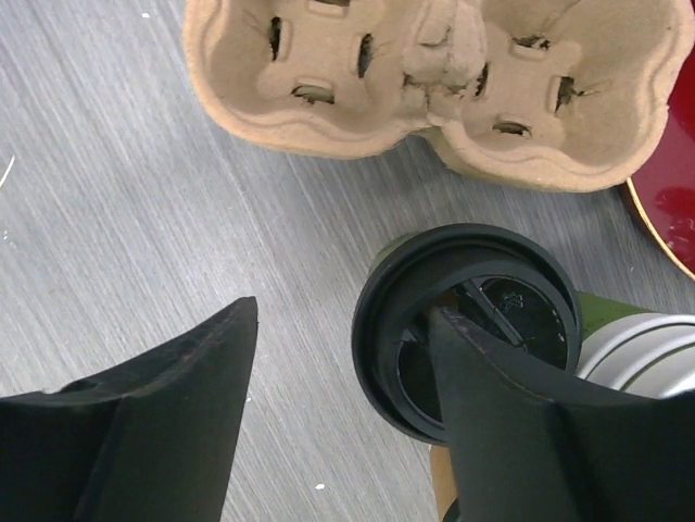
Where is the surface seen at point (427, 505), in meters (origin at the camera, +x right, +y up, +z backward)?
(0.055, -0.173, -0.299)

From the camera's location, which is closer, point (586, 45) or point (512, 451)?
point (512, 451)

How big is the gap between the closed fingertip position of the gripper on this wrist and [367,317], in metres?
0.014

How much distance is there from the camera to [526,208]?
264 millimetres

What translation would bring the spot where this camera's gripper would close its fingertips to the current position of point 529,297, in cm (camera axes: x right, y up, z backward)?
(6.7, 0.5, -0.1)

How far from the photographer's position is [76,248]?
259mm

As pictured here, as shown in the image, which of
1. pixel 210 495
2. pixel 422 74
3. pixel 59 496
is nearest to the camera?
pixel 59 496

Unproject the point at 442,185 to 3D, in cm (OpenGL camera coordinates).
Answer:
(5.7, 4.6, -26.0)

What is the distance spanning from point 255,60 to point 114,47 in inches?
3.89

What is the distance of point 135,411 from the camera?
0.065 m

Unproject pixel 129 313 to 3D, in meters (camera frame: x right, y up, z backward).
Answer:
(-0.139, -0.034, -0.267)

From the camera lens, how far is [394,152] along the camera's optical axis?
0.255m

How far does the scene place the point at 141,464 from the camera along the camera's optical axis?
6.8cm

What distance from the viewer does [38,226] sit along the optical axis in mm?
256

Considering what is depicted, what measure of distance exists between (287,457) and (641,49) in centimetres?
30.7

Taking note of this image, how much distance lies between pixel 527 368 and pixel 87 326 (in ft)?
0.894

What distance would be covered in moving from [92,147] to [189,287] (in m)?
0.100

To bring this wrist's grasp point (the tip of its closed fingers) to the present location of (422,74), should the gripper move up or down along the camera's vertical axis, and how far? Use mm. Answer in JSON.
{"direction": "up", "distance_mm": 91}

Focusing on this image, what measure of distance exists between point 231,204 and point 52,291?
126mm

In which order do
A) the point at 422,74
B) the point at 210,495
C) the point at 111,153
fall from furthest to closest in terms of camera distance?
the point at 111,153 → the point at 422,74 → the point at 210,495

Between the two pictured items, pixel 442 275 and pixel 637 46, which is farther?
pixel 637 46

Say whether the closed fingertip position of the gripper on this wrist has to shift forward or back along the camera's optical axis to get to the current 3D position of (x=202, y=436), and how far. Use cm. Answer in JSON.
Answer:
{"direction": "back", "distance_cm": 5.4}

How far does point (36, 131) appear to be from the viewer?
0.808 ft

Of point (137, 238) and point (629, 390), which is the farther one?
point (137, 238)

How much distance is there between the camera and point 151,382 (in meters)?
0.076

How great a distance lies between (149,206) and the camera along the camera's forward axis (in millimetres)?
256

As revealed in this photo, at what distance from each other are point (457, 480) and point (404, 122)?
136 mm
